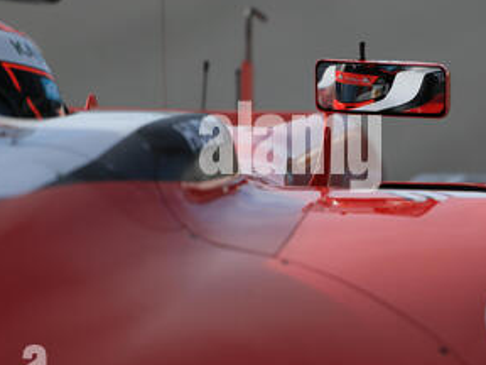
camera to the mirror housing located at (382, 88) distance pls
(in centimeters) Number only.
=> 167.6
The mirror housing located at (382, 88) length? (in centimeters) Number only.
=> 18.1
